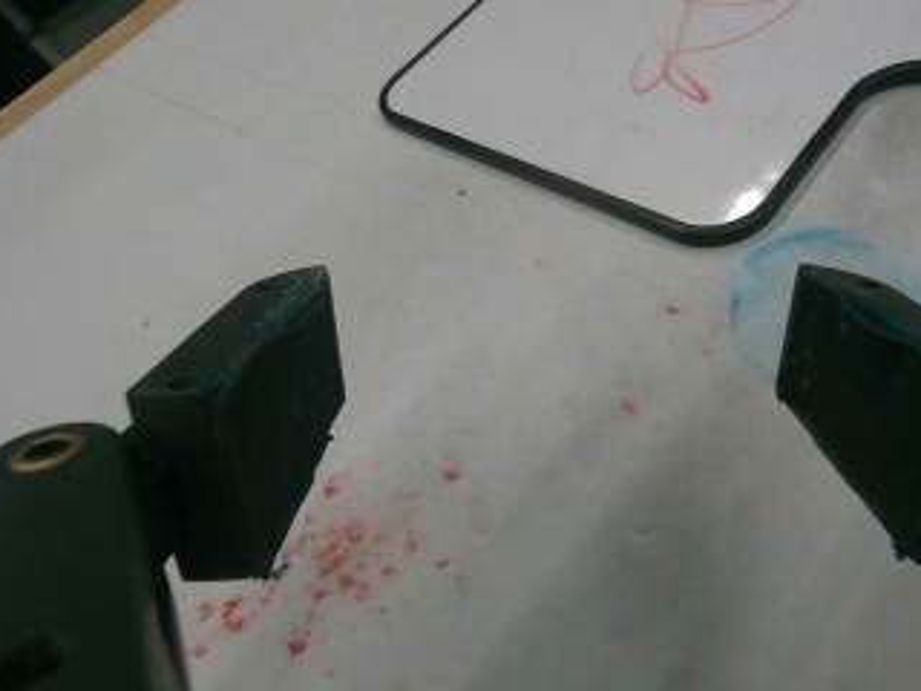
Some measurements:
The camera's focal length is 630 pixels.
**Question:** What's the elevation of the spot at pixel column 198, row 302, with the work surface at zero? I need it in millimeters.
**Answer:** 0 millimeters.

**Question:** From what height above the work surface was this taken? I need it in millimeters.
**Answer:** 135 millimeters.

